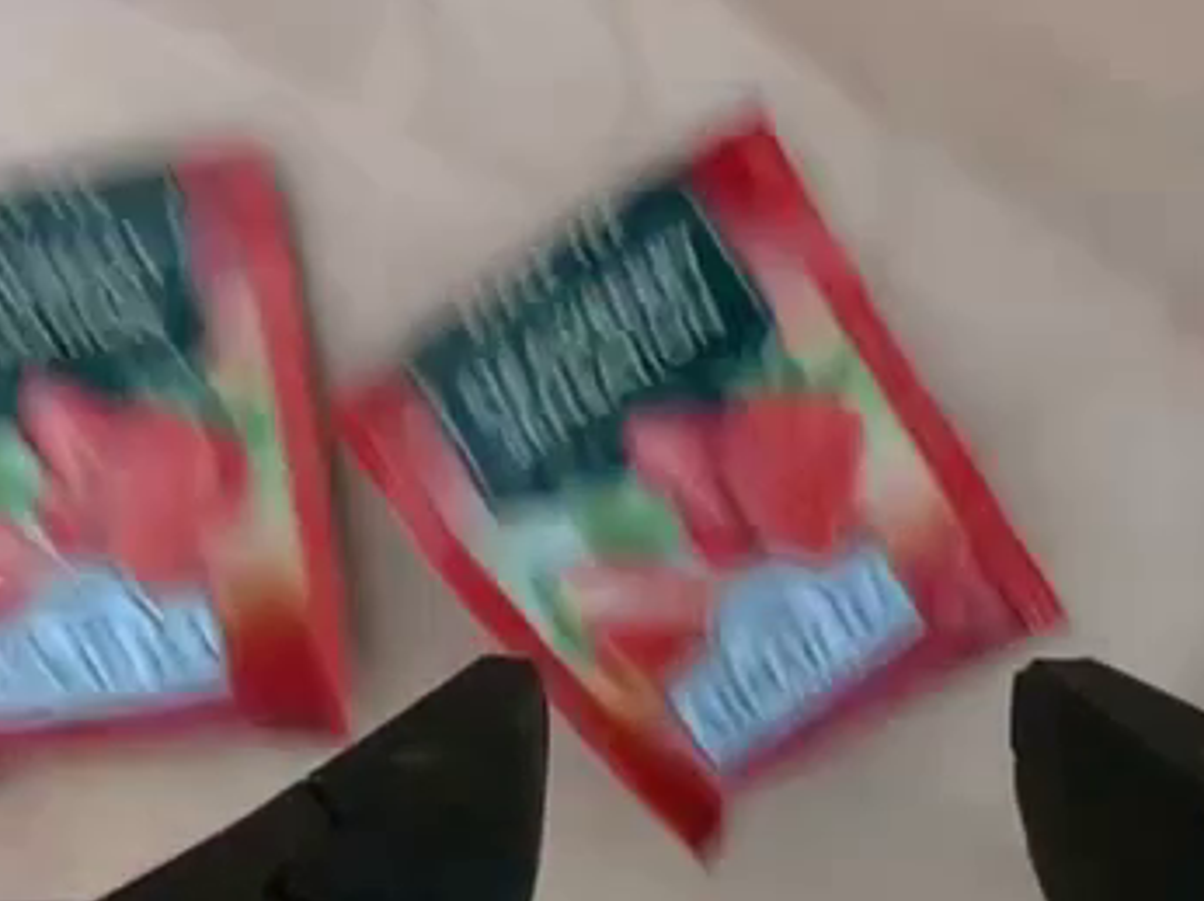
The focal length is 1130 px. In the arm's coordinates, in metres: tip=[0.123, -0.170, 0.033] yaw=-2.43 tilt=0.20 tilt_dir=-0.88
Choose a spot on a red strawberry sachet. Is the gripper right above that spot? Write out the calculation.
Red strawberry sachet: at (659, 450)
Going straight down, the gripper lands at: (750, 589)
Offset right in the picture ≈ -0.012 m
Offset up in the picture ≈ 0.018 m
Picture right, in the arm's axes = (cos(yaw), sin(yaw)) = (cos(-2.43), sin(-2.43)) = (-0.757, -0.653)
Picture up, in the arm's axes = (-sin(yaw), cos(yaw)) = (0.653, -0.757)
Move = offset right * picture right + offset up * picture up = -0.012 * (-0.757, -0.653) + 0.018 * (0.653, -0.757) = (0.021, -0.006) m
Target = tip + move = (0.123, -0.170) + (0.021, -0.006) = (0.144, -0.176) m
Length of the move = sqrt(0.021^2 + (-0.006)^2) = 0.022 m
Lined up (within 0.02 m)? 0.022 >= 0.02, so no
